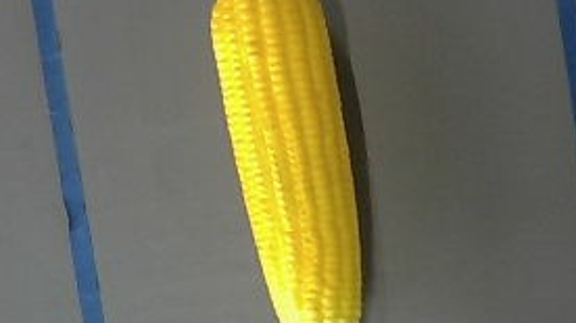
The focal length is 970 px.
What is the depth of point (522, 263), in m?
0.445
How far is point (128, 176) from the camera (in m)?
0.449
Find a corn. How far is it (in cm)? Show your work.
Pixel: (270, 30)
Endpoints: (245, 195), (351, 175)
Apparent size = sqrt((351 - 245)^2 + (195 - 175)^2) = 108 px
True size: about 4.6 cm
Depth = focal length * true size / apparent size = 970 * 4.6 / 108 = 41.3 cm
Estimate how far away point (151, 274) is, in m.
0.452
